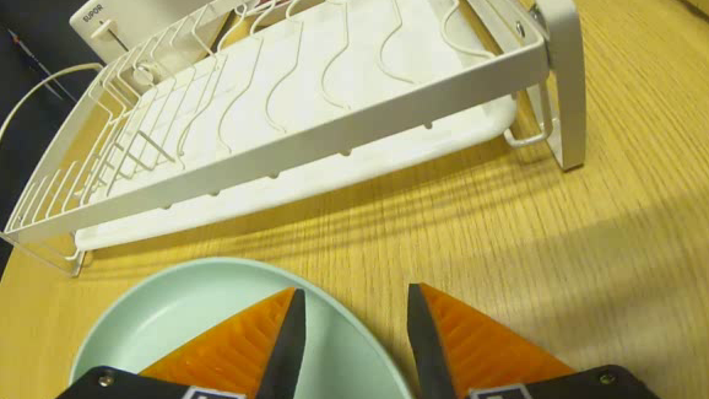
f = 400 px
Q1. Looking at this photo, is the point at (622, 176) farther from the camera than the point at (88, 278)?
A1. no

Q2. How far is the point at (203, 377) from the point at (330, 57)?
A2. 26.9 cm

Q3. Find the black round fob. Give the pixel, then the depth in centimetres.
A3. not in view

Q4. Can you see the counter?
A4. yes

